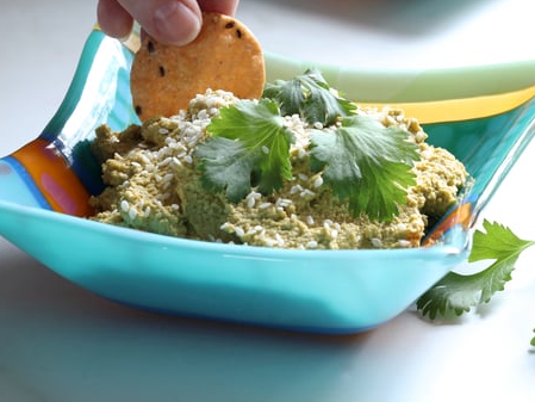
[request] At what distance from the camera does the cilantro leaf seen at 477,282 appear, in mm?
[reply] 600 millimeters
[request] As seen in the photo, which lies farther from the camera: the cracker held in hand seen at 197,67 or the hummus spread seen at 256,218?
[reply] the cracker held in hand
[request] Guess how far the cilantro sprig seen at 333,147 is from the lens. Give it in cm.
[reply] 59.0 centimeters
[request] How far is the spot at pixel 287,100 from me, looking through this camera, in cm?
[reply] 62.6 centimeters
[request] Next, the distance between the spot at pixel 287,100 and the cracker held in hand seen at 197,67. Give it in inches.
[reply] 1.9 inches
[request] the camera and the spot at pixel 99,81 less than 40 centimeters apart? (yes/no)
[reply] no
